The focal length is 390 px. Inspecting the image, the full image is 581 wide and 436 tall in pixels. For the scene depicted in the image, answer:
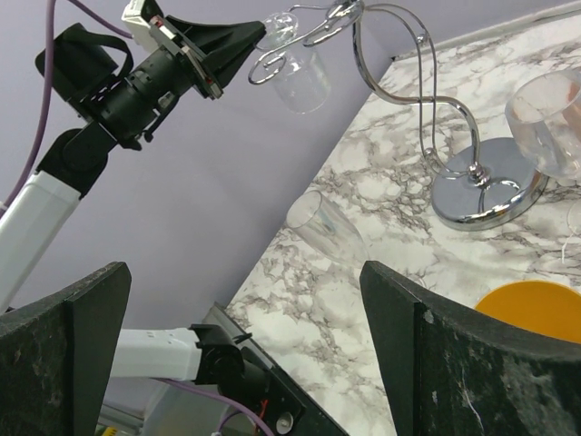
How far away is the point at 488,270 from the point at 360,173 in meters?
0.351

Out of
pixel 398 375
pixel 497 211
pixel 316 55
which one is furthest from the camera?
pixel 497 211

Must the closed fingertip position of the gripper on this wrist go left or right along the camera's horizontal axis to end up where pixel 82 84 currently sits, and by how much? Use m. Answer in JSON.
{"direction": "left", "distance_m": 0.206}

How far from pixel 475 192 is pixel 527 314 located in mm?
280

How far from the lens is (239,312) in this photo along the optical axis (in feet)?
2.615

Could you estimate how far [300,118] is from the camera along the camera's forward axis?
0.912m

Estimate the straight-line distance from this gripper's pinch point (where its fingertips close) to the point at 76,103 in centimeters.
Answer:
36.2

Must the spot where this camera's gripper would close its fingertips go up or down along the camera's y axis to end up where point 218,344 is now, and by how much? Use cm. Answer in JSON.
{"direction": "down", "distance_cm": 15.8}

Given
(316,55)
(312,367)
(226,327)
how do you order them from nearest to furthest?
(316,55) → (312,367) → (226,327)

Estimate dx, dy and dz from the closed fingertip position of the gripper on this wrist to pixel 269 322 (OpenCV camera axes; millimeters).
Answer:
(-23, 170, 564)

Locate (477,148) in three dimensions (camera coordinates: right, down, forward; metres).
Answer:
(0.245, -0.091, 0.536)

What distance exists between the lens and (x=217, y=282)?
868mm

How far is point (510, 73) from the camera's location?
2.173ft

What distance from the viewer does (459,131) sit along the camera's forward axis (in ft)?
2.184

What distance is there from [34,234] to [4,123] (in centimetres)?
34.3

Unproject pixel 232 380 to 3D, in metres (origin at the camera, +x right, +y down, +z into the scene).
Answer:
(-0.083, 0.232, 0.555)

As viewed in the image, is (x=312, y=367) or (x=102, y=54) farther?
(x=312, y=367)

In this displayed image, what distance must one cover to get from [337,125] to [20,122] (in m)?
0.663

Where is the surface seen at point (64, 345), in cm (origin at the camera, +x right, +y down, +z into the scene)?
(-5.8, 3.3, 9.6)

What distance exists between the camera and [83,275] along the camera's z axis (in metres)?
0.724

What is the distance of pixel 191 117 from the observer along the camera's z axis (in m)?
0.783

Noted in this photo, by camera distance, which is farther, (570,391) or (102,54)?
(102,54)

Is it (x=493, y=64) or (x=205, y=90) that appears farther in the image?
(x=493, y=64)

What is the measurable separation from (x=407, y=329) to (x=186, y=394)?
2.494 feet

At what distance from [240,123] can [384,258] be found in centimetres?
42.7

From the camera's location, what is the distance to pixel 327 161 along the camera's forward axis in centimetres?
90.9

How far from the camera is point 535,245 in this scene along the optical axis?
0.468 m
